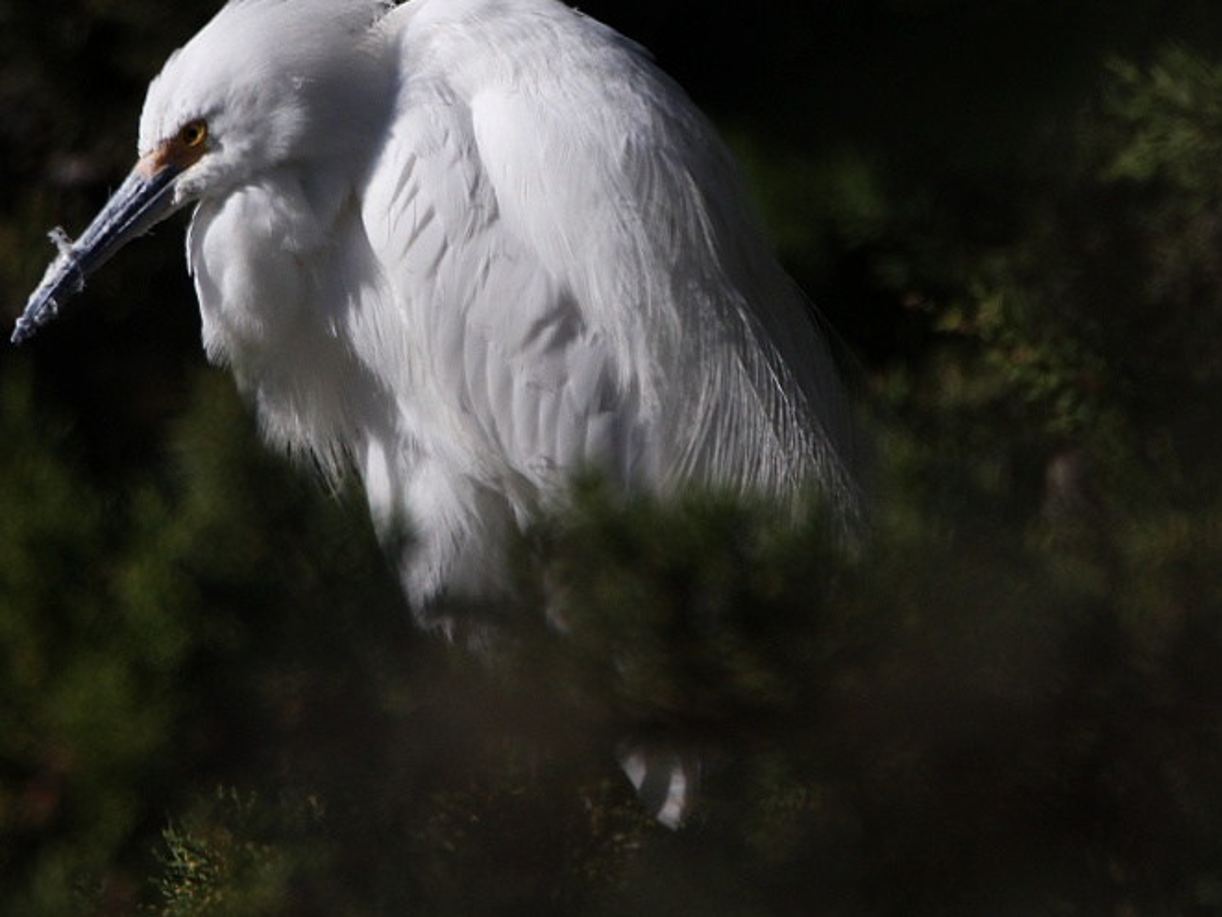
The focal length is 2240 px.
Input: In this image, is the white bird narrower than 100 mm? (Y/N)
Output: N.
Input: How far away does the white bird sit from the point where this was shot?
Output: 783 mm.
